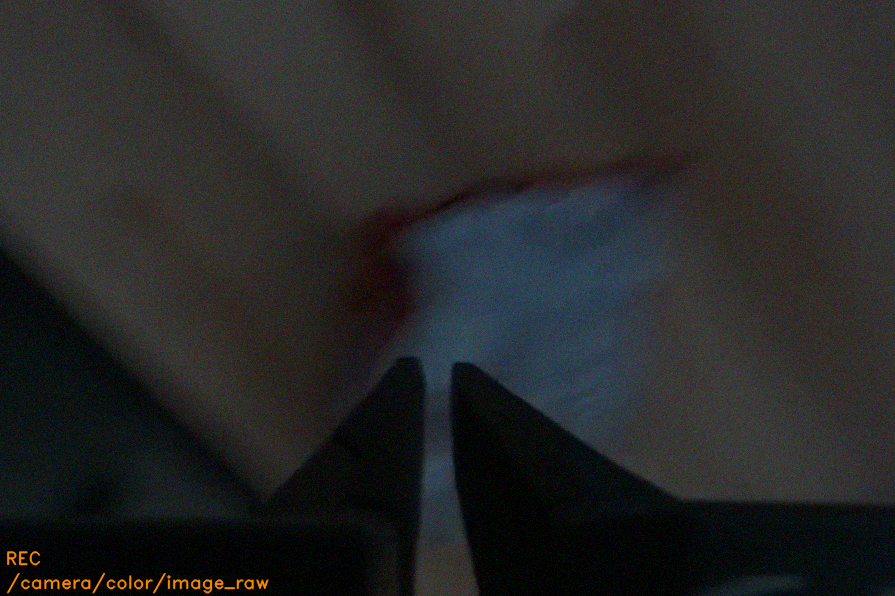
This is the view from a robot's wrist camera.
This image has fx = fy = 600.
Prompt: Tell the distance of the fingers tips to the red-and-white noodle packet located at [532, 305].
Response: I estimate 10.1 cm.

